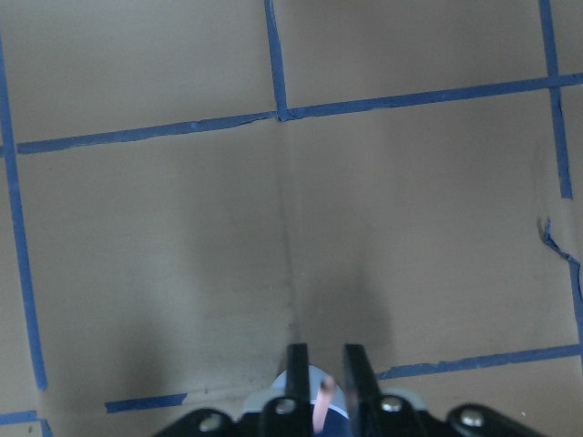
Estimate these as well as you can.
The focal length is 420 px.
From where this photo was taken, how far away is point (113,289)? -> The depth of point (113,289) is 37.6 cm.
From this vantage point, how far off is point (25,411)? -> Measured from the camera, point (25,411) is 37.7 cm away.
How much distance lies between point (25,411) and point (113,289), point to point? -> The Euclidean distance from point (25,411) to point (113,289) measures 13.8 cm.
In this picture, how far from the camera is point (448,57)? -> In this image, the depth of point (448,57) is roughly 37.3 cm.
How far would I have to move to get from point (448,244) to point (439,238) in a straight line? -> Measured in 3D, the distance from point (448,244) to point (439,238) is 1.0 cm.
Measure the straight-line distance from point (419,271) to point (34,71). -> From point (419,271) to point (34,71) it is 38.8 cm.
